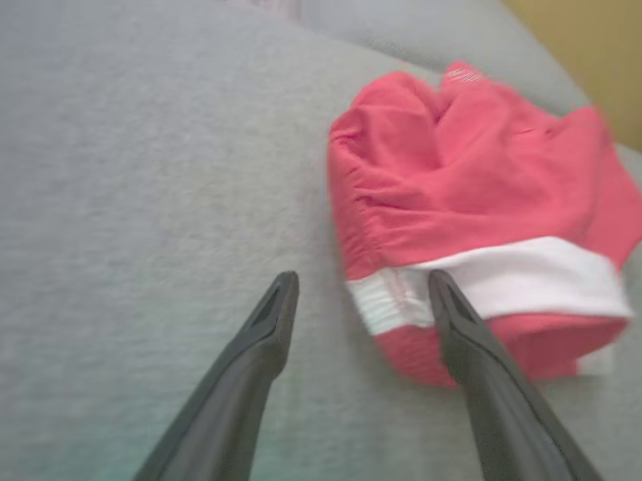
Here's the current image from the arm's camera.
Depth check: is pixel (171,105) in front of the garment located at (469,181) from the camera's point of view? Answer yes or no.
no
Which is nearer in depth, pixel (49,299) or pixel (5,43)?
pixel (49,299)
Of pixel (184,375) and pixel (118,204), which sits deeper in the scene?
pixel (118,204)
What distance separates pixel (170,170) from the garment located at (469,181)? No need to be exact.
approximately 0.12 meters
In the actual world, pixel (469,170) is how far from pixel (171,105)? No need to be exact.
approximately 0.14 meters
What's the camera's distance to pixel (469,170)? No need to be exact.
approximately 0.13 meters
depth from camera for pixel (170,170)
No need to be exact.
approximately 0.14 meters
